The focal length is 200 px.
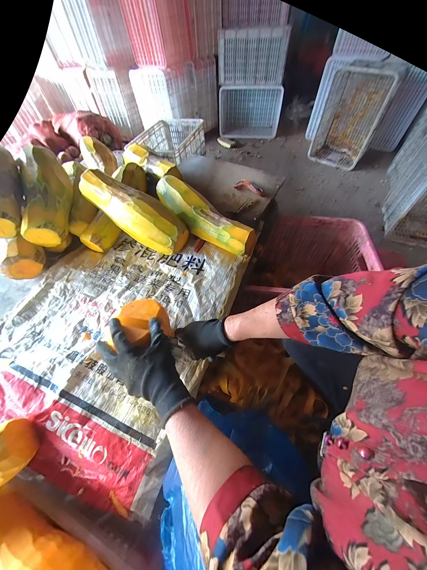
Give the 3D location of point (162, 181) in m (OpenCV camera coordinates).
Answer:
(-0.168, -0.337, 0.662)

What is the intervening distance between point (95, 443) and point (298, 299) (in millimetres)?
446

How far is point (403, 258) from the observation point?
111.9cm

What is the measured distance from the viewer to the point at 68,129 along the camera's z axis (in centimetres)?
186.9

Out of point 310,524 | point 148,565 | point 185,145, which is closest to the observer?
point 310,524

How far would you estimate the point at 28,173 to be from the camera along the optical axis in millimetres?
600

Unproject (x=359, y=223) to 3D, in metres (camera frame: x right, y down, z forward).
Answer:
(0.569, -0.239, 0.789)

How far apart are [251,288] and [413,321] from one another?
16.30 inches

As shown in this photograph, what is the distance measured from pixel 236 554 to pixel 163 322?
0.989 ft

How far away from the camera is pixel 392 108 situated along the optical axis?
4.155ft

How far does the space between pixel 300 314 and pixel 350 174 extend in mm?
2273

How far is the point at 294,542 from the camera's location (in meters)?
0.164

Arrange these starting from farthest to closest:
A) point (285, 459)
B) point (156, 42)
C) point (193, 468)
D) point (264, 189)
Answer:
point (156, 42) > point (264, 189) > point (285, 459) > point (193, 468)

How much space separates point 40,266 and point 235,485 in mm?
696

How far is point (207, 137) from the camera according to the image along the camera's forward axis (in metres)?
2.234

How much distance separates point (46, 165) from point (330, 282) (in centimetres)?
84.1

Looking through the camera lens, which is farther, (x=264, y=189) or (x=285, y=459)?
(x=264, y=189)

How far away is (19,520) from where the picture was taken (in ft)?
1.109

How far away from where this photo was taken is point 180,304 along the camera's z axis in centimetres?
53.3

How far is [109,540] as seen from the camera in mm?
344

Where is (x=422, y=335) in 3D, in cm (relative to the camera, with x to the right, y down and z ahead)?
(18.5, 4.5, 17.9)

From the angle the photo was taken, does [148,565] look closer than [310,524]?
No

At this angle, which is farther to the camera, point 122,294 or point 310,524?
point 122,294
